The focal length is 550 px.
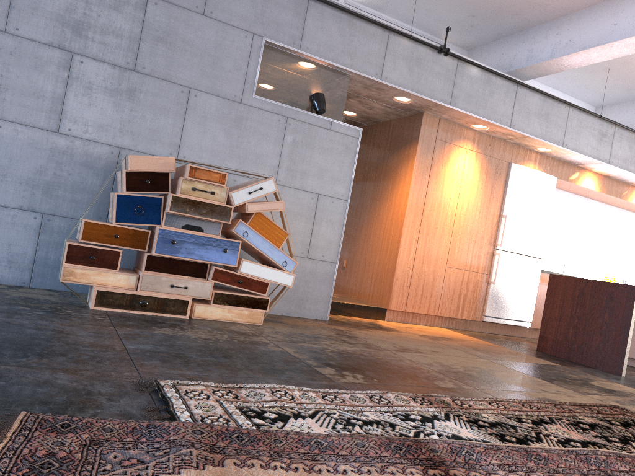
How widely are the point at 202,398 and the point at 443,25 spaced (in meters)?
6.40

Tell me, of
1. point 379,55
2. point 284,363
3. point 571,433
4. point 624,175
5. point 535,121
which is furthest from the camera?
point 624,175

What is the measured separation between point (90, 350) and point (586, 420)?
2.84m

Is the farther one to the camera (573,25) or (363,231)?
(363,231)

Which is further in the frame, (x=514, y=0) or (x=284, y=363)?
(x=514, y=0)

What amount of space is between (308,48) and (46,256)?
126 inches

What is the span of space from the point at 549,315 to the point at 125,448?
19.4ft

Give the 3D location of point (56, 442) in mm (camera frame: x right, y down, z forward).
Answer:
(-849, 577, 1642)

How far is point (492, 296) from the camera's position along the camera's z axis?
7740 mm

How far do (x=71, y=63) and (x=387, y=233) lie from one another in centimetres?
414

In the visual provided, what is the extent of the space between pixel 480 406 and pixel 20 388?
7.51 ft

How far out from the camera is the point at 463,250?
24.6ft

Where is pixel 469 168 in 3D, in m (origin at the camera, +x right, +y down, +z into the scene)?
(1.73, -1.10, 7.42)

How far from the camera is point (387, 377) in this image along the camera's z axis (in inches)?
141

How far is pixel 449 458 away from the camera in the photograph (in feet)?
6.97

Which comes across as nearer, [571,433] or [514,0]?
[571,433]

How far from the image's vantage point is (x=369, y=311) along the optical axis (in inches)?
272

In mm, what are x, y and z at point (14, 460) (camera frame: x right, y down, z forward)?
(-886, 573, 1492)

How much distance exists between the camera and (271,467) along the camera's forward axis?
5.75 feet

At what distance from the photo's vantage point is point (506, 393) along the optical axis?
377cm

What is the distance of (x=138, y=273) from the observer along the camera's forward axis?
14.6ft

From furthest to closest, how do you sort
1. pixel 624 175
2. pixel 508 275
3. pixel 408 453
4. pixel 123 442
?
pixel 624 175 > pixel 508 275 > pixel 408 453 > pixel 123 442

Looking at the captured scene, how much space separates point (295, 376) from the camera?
10.3ft
